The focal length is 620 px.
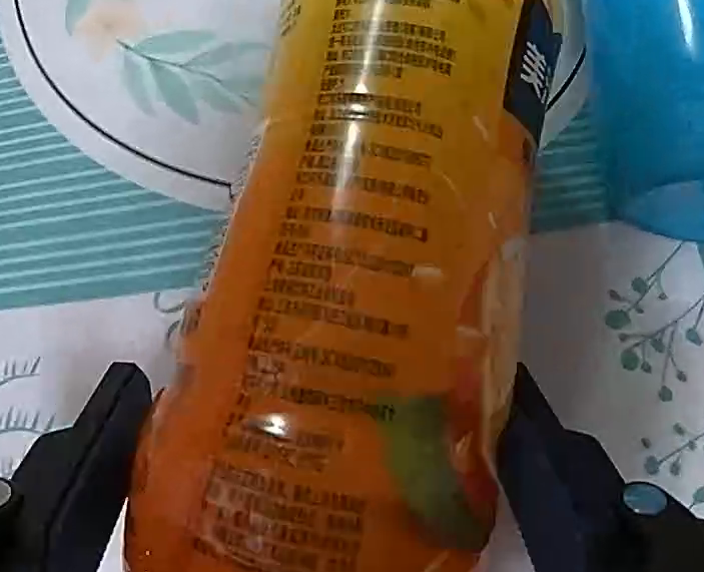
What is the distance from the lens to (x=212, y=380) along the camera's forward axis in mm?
85

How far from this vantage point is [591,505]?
3.10 inches

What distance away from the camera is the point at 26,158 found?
0.144m

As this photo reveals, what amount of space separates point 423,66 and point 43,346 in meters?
0.108

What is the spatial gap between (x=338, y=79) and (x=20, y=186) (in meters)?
0.097

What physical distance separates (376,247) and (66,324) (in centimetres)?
8.9

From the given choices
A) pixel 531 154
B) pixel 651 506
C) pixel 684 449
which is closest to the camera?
pixel 651 506

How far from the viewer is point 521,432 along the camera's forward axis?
0.317 ft

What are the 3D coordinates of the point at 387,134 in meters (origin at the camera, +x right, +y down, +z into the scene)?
(0.005, -0.022, 0.090)

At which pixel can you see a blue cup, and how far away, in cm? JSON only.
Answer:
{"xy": [692, 41], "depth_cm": 11.1}

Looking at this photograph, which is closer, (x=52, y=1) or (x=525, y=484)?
(x=525, y=484)

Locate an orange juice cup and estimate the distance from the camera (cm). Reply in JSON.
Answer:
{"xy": [362, 280], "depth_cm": 8.5}

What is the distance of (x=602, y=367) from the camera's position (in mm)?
146

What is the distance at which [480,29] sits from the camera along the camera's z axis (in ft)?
0.313

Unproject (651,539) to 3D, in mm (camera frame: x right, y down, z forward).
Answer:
(40, 35, 71)

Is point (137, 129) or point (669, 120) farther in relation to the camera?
point (137, 129)

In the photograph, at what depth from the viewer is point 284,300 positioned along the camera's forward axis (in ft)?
0.280

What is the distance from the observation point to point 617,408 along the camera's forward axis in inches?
5.69

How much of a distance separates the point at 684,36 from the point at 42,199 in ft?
0.518
